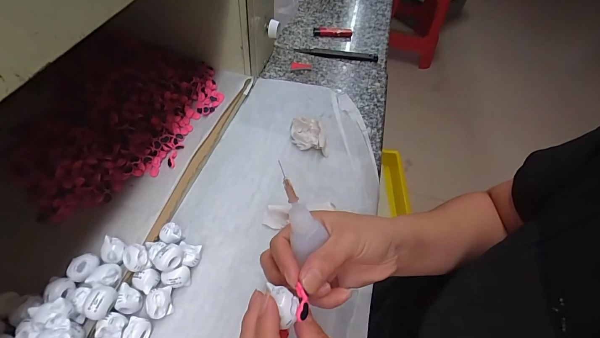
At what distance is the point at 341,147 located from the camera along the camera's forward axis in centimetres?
43.4

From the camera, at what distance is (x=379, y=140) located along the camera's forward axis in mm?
461

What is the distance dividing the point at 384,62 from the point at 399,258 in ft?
1.554

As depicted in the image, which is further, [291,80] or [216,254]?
[291,80]

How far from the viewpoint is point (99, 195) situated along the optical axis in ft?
1.093

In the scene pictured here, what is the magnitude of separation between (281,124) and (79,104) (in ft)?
0.856

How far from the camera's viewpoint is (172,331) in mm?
275

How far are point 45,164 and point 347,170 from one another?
0.353 metres

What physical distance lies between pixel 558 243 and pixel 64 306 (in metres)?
0.378

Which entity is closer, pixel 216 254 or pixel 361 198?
pixel 216 254

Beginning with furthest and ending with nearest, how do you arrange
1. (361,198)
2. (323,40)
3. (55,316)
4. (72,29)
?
(323,40)
(361,198)
(55,316)
(72,29)

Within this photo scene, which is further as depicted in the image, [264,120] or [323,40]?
[323,40]

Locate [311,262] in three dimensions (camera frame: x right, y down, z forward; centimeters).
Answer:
(0.8, 6.2, 20.3)

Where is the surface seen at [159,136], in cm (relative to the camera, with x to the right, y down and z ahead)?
(-17.0, -3.9, 37.4)

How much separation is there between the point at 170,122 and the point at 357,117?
273 mm

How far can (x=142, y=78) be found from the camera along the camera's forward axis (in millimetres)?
422

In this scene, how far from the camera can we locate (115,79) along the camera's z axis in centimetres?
41.9

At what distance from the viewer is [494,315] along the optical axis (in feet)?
0.764

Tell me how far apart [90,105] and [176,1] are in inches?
7.31

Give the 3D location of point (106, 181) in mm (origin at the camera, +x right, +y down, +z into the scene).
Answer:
(-218, 14, 347)

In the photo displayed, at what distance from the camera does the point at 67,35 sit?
16.6cm

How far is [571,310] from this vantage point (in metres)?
0.199

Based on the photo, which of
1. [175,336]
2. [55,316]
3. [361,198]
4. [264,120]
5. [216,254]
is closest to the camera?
[55,316]
